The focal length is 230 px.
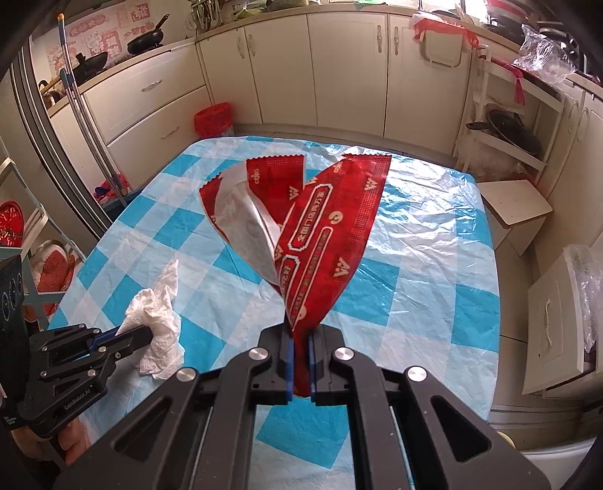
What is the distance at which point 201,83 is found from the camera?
110.1cm

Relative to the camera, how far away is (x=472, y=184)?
0.809 ft

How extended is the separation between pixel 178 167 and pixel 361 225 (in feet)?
1.204

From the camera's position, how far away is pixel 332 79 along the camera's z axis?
0.889 m

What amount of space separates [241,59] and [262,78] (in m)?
0.184

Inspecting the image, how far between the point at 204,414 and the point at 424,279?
18.5 cm

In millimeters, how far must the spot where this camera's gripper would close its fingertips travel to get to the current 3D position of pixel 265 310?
60

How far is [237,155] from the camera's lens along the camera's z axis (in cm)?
33.6

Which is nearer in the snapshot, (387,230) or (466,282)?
(466,282)

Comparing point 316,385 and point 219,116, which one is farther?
point 219,116

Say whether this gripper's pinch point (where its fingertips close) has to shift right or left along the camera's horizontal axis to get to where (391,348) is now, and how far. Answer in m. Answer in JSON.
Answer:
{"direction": "right", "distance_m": 0.064}

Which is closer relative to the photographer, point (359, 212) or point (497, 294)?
point (359, 212)

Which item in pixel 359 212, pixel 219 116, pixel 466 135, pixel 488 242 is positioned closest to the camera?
pixel 359 212

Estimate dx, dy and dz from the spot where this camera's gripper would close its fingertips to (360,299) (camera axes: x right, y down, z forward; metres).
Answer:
(0.045, 0.000, 0.048)

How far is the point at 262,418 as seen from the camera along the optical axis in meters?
0.128

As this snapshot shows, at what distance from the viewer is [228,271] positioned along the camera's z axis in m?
0.208

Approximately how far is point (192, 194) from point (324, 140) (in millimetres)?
1070

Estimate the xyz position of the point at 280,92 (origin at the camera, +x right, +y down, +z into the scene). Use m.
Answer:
(-0.113, -0.882, 1.052)

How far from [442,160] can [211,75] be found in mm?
1449

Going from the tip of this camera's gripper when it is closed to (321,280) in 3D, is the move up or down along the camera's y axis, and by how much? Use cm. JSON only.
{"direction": "up", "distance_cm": 2.5}

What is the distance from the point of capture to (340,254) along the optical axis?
0.092 m

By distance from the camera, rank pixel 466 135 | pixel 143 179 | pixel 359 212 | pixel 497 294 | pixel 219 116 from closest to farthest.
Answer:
pixel 359 212 < pixel 497 294 < pixel 466 135 < pixel 143 179 < pixel 219 116

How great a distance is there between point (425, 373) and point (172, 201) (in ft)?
1.108

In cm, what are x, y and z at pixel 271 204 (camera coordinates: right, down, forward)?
(-1.5, -2.5, 11.6)

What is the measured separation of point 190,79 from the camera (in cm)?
101.2

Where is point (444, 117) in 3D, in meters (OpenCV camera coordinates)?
(0.653, -0.615, 0.775)

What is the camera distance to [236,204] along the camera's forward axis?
0.112 metres
